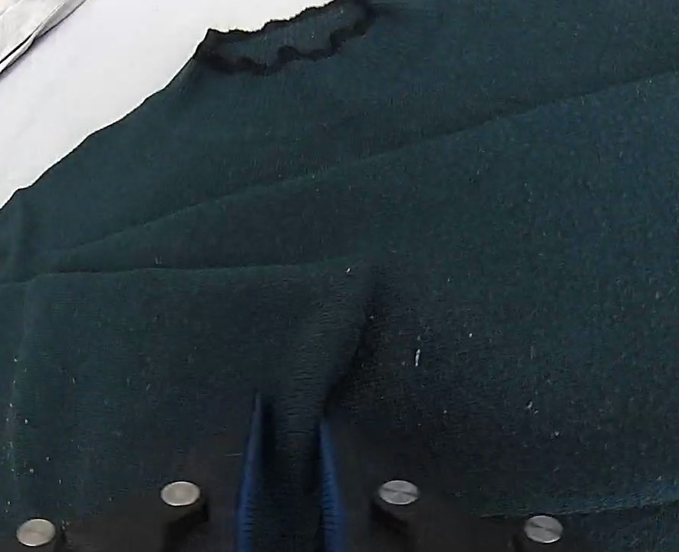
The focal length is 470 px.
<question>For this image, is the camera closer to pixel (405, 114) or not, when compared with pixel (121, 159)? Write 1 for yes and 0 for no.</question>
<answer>1</answer>
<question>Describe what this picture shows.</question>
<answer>A gripper with blue-edged fingers is positioned at a fold in a dark teal knit garment with a black wavy-edged trim, lying on a white surface.</answer>
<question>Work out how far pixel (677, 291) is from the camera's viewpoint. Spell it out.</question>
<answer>eleven centimetres</answer>
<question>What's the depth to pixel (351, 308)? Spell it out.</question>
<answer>thirteen centimetres</answer>
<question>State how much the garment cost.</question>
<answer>I can't tell the garment's price from the photo.</answer>
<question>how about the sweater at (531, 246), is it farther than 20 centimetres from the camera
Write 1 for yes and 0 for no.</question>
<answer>0</answer>
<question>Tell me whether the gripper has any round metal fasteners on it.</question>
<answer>Yes, it does.</answer>
